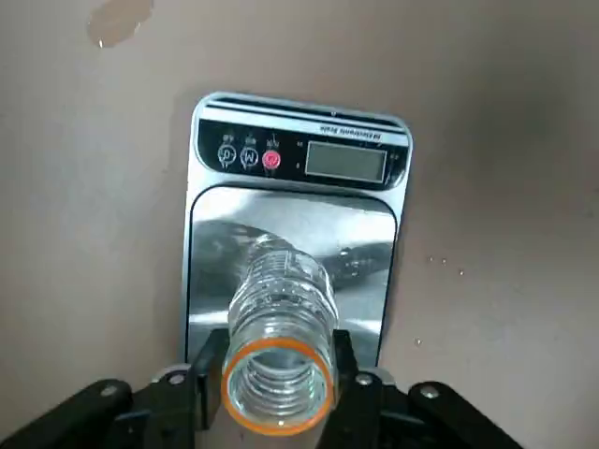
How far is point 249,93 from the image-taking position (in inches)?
9.87

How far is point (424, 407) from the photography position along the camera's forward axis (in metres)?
0.10

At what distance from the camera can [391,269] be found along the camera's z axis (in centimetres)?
26.5

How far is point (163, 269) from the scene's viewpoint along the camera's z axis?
268 millimetres

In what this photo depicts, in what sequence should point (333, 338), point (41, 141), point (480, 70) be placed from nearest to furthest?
point (333, 338)
point (41, 141)
point (480, 70)

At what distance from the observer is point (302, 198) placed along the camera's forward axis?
244 mm

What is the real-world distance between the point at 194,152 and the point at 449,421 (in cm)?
20.3

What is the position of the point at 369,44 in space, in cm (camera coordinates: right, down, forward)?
(4.8, -13.0, 25.3)

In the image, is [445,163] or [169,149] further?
[445,163]

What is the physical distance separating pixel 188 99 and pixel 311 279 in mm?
150

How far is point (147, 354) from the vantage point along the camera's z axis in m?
0.28

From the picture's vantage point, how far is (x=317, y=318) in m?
0.16

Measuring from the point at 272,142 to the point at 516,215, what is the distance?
0.20 m

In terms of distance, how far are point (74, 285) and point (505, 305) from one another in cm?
34.3

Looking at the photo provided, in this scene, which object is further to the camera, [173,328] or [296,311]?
[173,328]

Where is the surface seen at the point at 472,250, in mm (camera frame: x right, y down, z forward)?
(138, 17, 292)

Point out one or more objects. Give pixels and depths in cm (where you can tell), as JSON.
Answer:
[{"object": "electronic balance", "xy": [299, 159], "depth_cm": 24.1}, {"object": "clear glass bottle", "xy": [279, 323]}]

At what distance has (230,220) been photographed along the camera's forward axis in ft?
0.78
